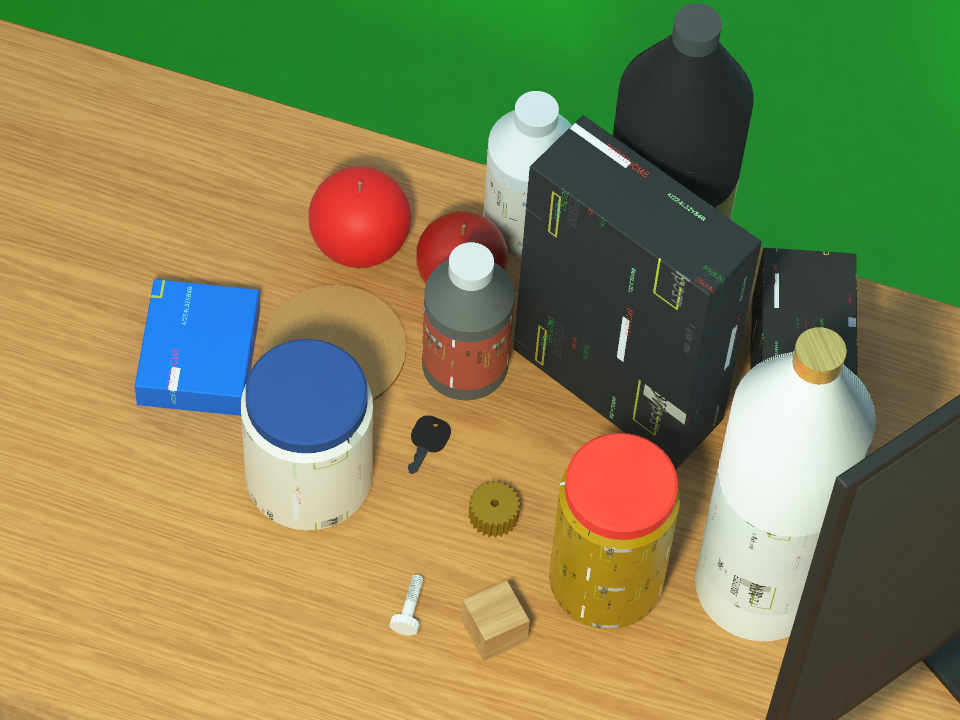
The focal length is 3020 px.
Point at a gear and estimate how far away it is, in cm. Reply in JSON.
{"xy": [494, 509], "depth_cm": 204.1}
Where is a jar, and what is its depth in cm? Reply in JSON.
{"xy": [614, 530], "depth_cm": 189.6}
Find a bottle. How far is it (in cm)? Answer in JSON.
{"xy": [779, 483], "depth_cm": 183.0}
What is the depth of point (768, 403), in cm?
180.7
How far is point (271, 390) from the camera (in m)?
1.962
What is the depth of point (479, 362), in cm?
206.0
